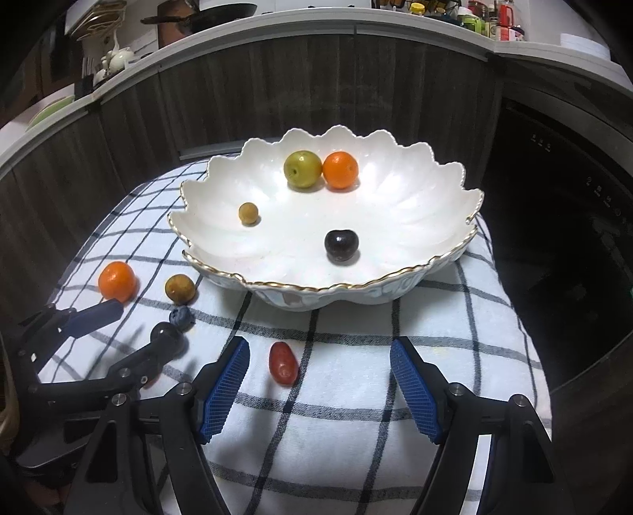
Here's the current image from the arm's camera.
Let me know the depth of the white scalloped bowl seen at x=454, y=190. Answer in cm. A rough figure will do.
20

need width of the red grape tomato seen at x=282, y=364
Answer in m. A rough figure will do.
0.02

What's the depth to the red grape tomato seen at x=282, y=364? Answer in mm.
142

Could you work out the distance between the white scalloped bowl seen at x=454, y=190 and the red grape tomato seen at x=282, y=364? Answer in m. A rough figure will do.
0.21

